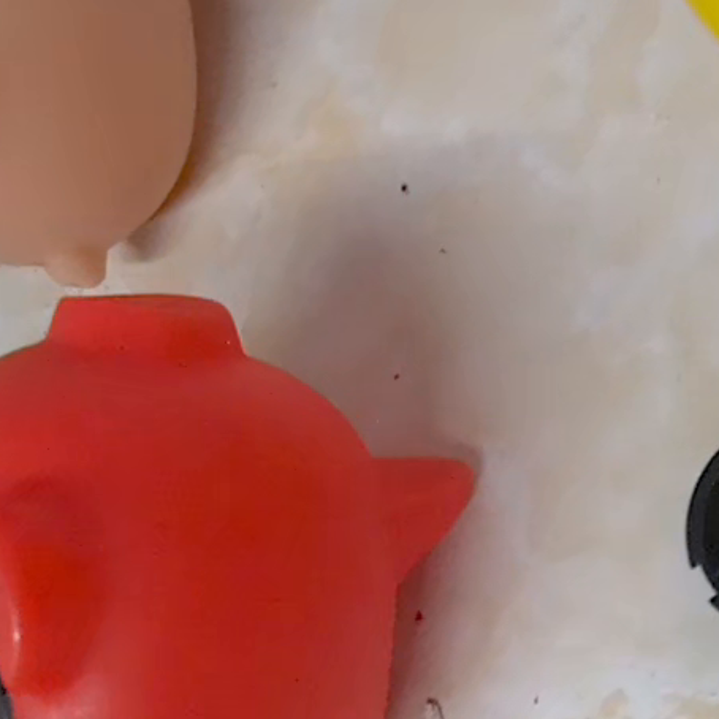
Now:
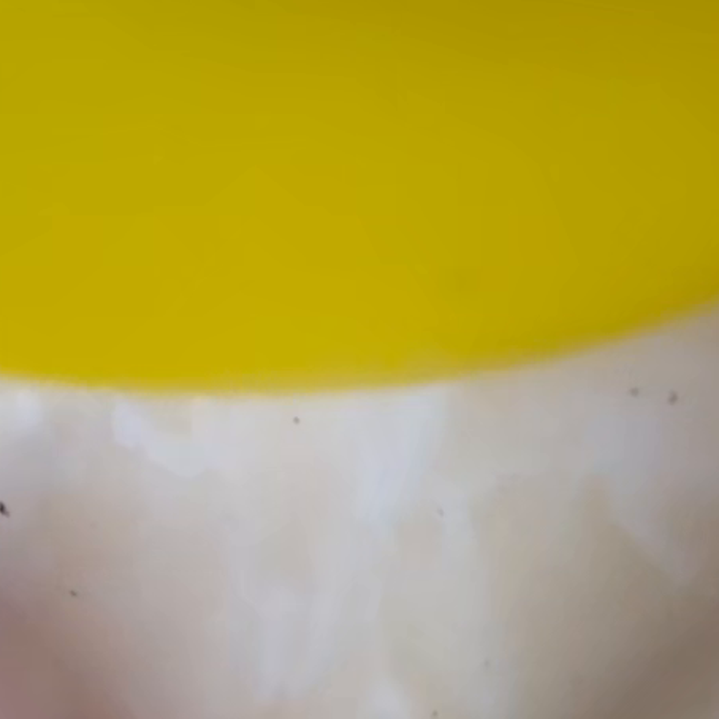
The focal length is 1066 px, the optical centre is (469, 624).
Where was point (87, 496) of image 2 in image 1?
[482, 191]
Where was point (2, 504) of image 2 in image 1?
[406, 184]
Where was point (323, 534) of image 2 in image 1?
[650, 244]
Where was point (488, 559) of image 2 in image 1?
out of view
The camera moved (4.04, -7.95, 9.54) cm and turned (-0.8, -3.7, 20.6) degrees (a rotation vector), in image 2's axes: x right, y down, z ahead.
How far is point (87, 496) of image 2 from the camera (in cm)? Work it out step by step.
In image 1: (482, 191)
Lens distortion: small, but non-square pixels can throw off triangulation
Estimated depth ≈ 15.6 cm
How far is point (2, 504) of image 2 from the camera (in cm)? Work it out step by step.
In image 1: (406, 184)
Lens distortion: small, but non-square pixels can throw off triangulation
Estimated depth ≈ 17.2 cm
